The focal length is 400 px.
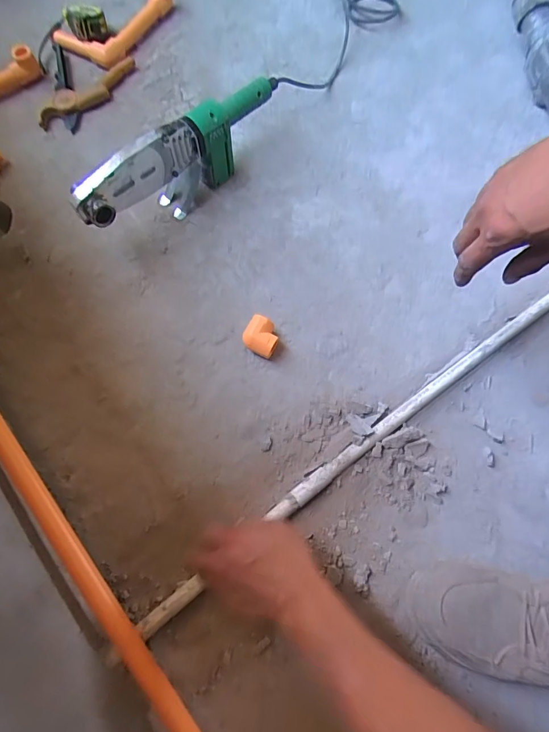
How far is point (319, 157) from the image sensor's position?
28.03 inches

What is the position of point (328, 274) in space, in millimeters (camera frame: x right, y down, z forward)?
(86, -146, 647)

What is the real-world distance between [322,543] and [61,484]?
358mm

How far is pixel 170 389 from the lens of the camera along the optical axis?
1.939 feet

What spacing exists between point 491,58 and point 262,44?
46.1cm

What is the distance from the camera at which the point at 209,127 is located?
0.592 m

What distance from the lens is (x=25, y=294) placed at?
63.7cm

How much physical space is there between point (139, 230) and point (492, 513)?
2.211ft

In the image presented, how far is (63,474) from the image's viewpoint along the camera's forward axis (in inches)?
21.71

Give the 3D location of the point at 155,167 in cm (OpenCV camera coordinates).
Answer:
(-17.3, -28.7, 58.6)

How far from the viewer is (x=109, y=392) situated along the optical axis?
59.4cm

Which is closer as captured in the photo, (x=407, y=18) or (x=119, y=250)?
(x=119, y=250)

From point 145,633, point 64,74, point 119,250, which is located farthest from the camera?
point 64,74

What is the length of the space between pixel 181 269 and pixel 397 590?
54.6cm

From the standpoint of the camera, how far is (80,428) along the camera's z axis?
0.578m

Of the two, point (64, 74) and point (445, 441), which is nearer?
point (445, 441)

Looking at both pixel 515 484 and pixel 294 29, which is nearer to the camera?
pixel 515 484

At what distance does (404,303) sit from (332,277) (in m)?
0.119

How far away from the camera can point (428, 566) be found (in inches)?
20.18

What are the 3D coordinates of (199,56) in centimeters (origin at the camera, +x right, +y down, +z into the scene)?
(-14.8, -60.6, 79.2)

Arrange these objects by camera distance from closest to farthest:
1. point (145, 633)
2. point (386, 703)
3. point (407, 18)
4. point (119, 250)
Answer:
1. point (386, 703)
2. point (145, 633)
3. point (119, 250)
4. point (407, 18)

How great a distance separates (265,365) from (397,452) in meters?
0.221

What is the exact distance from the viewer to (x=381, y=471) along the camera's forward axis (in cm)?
54.7
